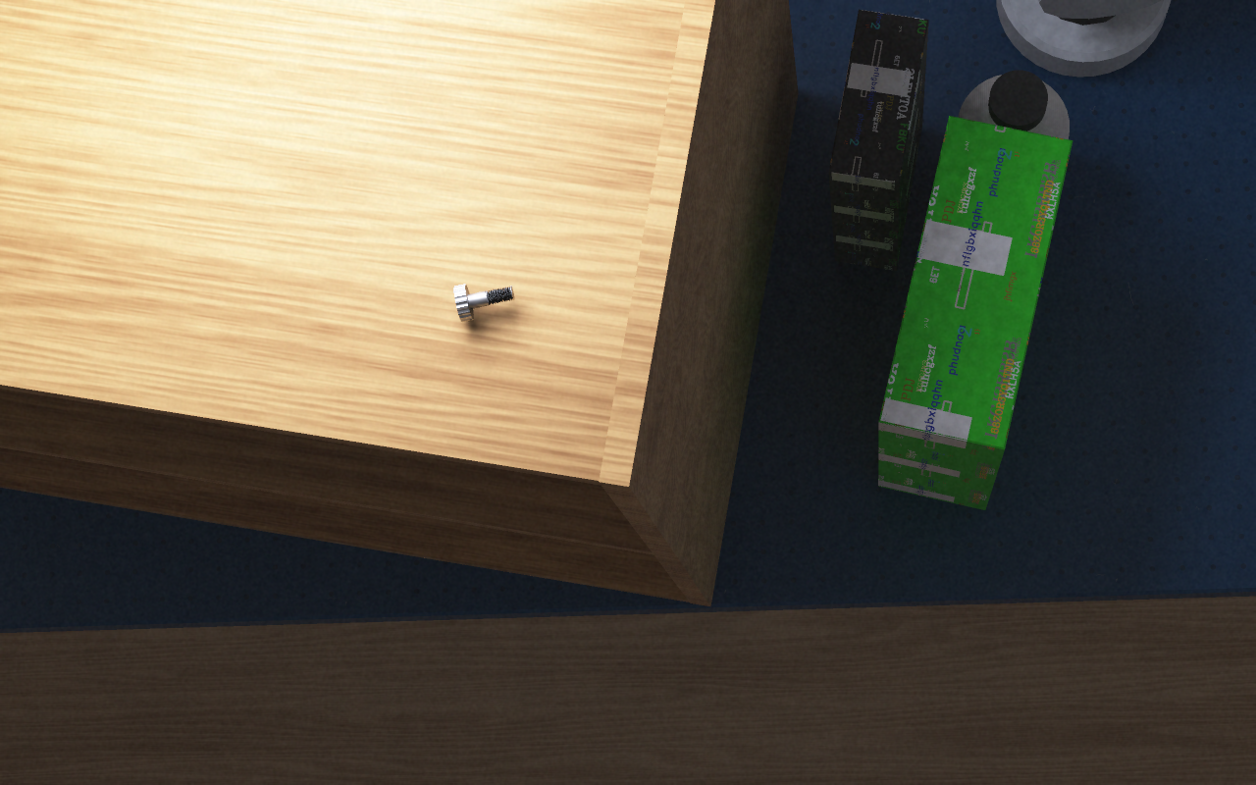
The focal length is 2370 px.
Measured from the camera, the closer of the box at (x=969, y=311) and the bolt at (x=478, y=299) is the bolt.
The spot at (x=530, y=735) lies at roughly 81.5 inches from the camera.
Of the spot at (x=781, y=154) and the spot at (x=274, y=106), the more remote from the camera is the spot at (x=781, y=154).
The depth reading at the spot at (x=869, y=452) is 53.9 inches.
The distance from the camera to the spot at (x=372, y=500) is 45.4 inches.
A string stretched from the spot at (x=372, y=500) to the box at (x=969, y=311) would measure 12.1 inches.
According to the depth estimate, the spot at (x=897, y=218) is 50.1 inches from the camera.
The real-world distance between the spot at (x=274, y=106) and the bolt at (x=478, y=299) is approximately 4.8 inches.
